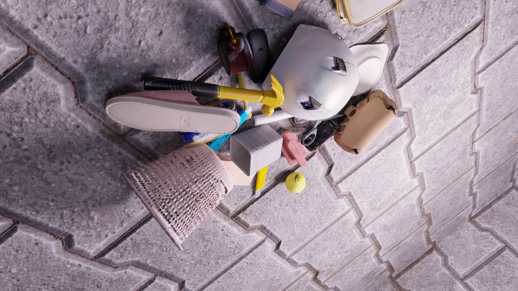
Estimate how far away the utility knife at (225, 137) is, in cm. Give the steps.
Edges: (211, 148), (252, 108)
Physical span parallel to the image plane ≈ 14.4 cm
Span in pixels = √((252 - 211)² + (148 - 108)²) = 57 px
Focal length ≈ 370 px
Depth = focal length · physical span / span in pixels = 370 · 14.4 / 57 = 93.5 cm
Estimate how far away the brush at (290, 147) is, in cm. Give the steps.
Edges: (280, 128), (305, 165)
Physical span parallel to the image plane ≈ 13.0 cm
Span in pixels = √((305 - 280)² + (165 - 128)²) = 45 px
Depth = focal length · physical span / span in pixels = 370 · 13.0 / 45 = 106.9 cm
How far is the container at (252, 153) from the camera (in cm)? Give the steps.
Edges: (233, 162), (277, 132)
Physical span parallel to the image plane ≈ 14.0 cm
Span in pixels = √((277 - 233)² + (162 - 132)²) = 53 px
Depth = focal length · physical span / span in pixels = 370 · 14.0 / 53 = 97.7 cm
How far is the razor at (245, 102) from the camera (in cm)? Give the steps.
Edges: (239, 73), (249, 118)
Physical span parallel to the image plane ≈ 11.2 cm
Span in pixels = √((249 - 239)² + (118 - 73)²) = 46 px
Depth = focal length · physical span / span in pixels = 370 · 11.2 / 46 = 90.1 cm
